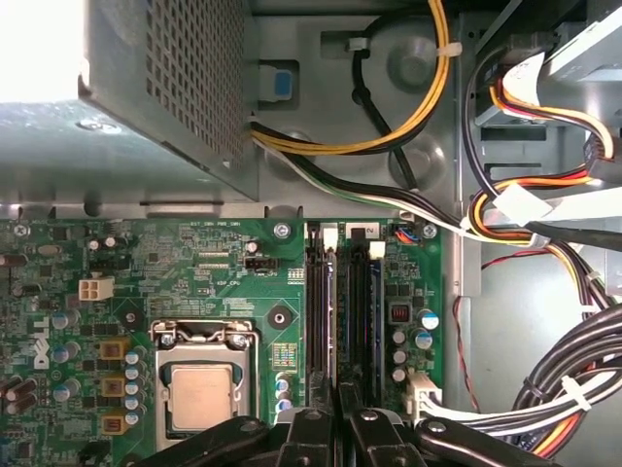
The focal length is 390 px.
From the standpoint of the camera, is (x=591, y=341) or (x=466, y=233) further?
(x=466, y=233)

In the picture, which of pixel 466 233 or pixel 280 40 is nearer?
pixel 466 233

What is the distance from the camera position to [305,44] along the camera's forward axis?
202 millimetres

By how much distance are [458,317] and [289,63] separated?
6.26 inches

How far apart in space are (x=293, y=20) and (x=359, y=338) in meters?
0.165

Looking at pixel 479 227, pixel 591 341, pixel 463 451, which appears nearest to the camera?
pixel 463 451

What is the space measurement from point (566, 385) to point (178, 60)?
0.161 metres

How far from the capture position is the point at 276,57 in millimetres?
202

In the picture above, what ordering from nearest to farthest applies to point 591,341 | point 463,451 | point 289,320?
point 463,451 → point 591,341 → point 289,320

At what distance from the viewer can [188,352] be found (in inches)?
7.35

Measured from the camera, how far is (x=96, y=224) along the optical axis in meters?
0.193

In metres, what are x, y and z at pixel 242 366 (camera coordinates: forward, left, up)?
(0.187, 0.033, -0.062)

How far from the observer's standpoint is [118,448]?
0.192 metres

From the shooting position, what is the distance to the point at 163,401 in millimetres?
186

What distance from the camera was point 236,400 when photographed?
0.186 meters

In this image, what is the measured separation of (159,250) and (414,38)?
0.560 feet

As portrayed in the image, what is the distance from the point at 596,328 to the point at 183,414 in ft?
0.588

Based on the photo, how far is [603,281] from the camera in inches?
6.00

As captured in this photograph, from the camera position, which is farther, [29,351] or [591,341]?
[29,351]

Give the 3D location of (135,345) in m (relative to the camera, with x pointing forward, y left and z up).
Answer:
(0.191, 0.087, -0.053)

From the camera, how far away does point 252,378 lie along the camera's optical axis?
18.9 cm

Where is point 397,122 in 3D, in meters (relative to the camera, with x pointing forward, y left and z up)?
(0.200, -0.045, 0.061)

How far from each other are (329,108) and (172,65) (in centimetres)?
12.9
